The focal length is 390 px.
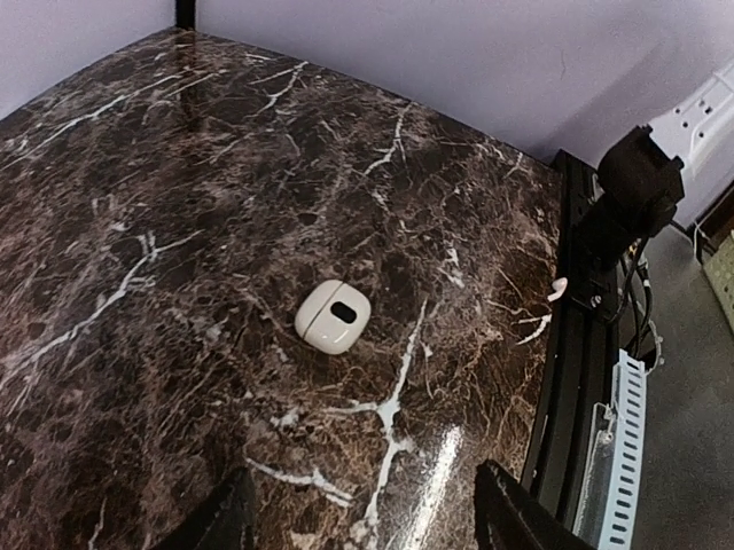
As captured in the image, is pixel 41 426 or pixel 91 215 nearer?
pixel 41 426

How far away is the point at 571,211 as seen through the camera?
0.432 m

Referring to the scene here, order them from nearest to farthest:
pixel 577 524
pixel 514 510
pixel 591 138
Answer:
pixel 514 510, pixel 577 524, pixel 591 138

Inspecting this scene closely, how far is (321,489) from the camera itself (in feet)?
0.715

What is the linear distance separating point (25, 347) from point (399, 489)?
0.287 meters

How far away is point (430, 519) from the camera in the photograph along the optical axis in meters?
0.218

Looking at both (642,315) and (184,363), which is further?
(642,315)

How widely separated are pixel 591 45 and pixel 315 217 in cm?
44.9

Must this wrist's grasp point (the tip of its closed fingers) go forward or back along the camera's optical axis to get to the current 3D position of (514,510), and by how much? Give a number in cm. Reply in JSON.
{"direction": "back", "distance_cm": 2.7}

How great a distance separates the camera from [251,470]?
8.51 inches

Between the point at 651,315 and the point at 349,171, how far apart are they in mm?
384

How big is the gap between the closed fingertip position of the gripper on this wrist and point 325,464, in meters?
0.152

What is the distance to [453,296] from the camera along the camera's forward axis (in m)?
0.327

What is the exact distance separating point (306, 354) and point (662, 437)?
34.4cm

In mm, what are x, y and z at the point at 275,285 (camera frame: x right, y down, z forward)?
(-62, 7, 297)

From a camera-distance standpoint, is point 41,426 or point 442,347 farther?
point 442,347

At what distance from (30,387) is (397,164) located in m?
0.402

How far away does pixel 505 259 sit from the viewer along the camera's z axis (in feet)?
1.201

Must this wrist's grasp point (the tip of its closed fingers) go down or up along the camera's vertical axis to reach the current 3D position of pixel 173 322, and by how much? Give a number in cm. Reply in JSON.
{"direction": "up", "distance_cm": 2.1}

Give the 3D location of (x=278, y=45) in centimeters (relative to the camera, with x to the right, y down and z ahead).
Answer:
(-14.2, -41.4, 61.3)

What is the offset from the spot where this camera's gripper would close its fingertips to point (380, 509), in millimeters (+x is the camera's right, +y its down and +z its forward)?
(12, 92, 125)

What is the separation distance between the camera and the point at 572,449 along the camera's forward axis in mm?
263

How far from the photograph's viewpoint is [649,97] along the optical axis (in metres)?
0.416

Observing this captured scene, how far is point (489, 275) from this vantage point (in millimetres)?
349

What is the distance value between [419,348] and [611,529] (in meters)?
0.225

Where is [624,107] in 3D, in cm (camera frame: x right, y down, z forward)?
(38.9, -24.7, 44.5)

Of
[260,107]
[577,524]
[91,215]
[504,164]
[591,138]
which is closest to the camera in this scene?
[577,524]
